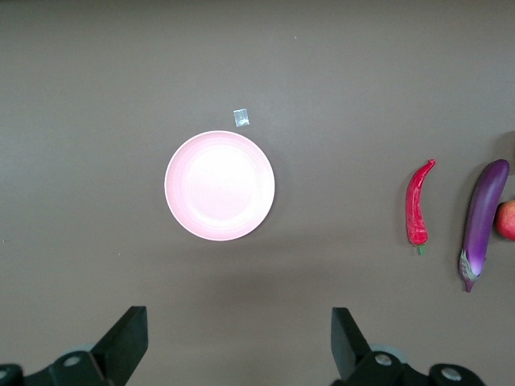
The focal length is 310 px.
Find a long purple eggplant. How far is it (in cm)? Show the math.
Pixel: (491, 184)
Edge pixels: (464, 281), (496, 160)
Span in the image = sqrt((496 - 464)**2 + (281 - 160)**2) = 125 px
Real span ~ 22.8 cm
Depth = focal length * real span / span in the image = 310 * 22.8 / 125 = 56.5 cm
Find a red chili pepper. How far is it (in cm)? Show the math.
Pixel: (417, 233)
Edge pixels: (414, 244), (422, 166)
Span in the image = sqrt((422 - 414)**2 + (244 - 166)**2) = 78 px
Real span ~ 14.4 cm
Depth = focal length * real span / span in the image = 310 * 14.4 / 78 = 57.2 cm
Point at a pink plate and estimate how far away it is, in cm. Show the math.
Pixel: (219, 180)
Edge pixels: (167, 172), (273, 199)
Span in the image = sqrt((273 - 167)**2 + (199 - 172)**2) = 109 px
Real span ~ 19.6 cm
Depth = focal length * real span / span in the image = 310 * 19.6 / 109 = 55.7 cm
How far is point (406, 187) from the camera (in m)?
0.578
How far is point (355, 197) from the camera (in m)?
0.580
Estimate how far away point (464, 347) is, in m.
0.600
